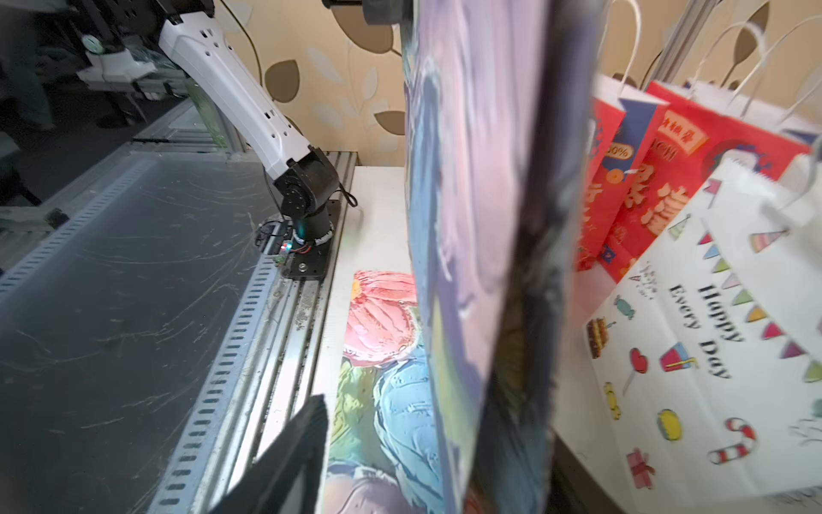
the bag at [703, 334] left-right relation to gripper ... Right.
the bag at [703, 334] along-axis offset from the gripper tips ... 123 millimetres.
